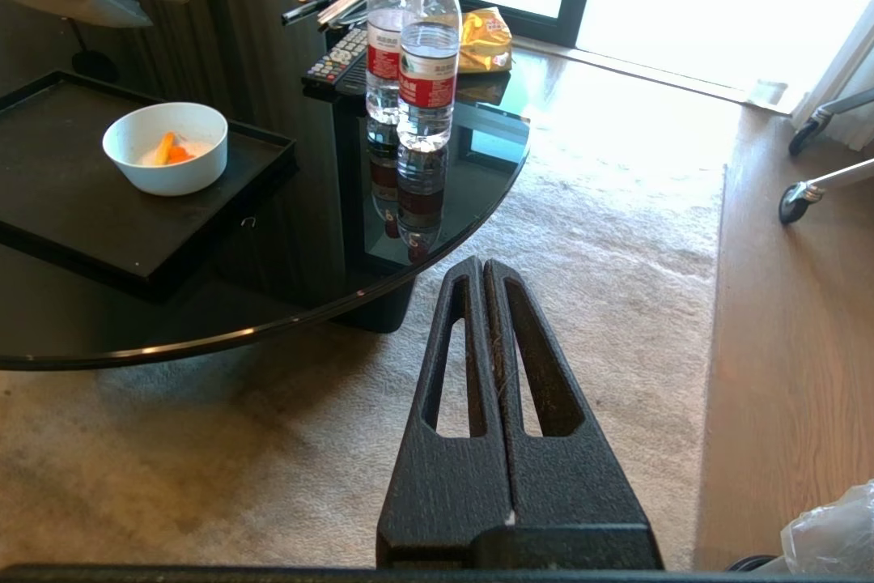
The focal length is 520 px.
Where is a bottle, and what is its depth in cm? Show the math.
Pixel: (430, 33)
Edges: (400, 74), (456, 76)
Span in pixels = √((456 - 400)² + (76 - 74)²) = 56 px
Physical span ≈ 6.1 cm
Distance from the camera = focal length × physical span / span in pixels = 520 × 6.1 / 56 = 56.6 cm
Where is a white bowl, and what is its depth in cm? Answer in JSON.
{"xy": [193, 120], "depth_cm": 58.2}
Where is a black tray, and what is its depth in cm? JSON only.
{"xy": [24, 183], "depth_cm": 54.1}
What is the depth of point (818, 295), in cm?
115.3
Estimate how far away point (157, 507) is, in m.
0.751
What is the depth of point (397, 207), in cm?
57.0
